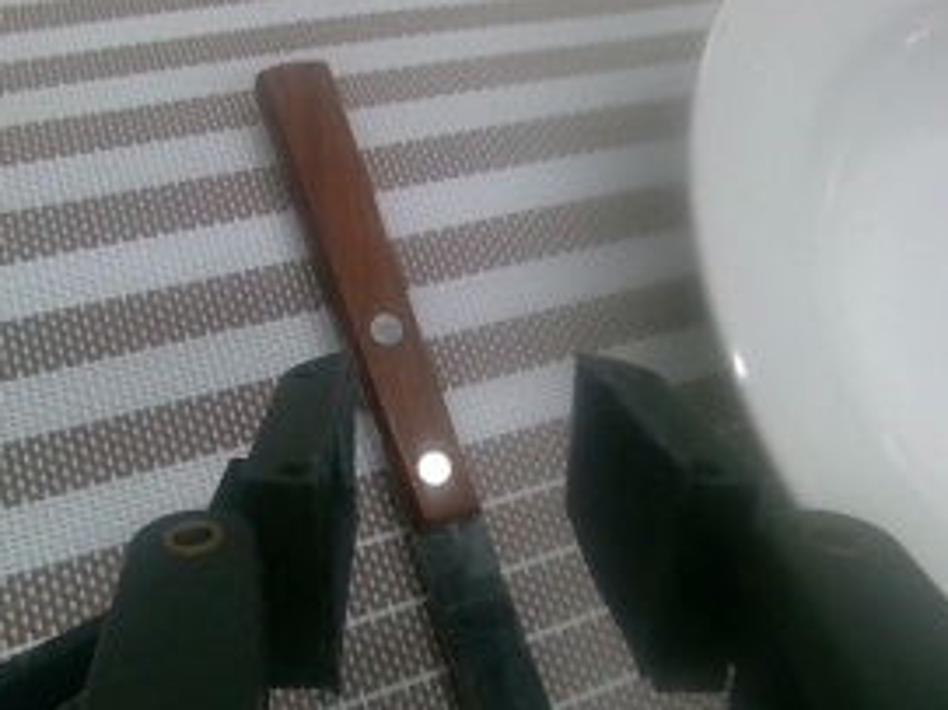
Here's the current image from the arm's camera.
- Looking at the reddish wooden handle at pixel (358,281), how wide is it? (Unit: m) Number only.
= 0.014
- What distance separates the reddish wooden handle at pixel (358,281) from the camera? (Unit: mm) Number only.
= 146
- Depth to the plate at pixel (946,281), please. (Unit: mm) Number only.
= 176
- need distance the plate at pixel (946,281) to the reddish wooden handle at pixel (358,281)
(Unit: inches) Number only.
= 5.5
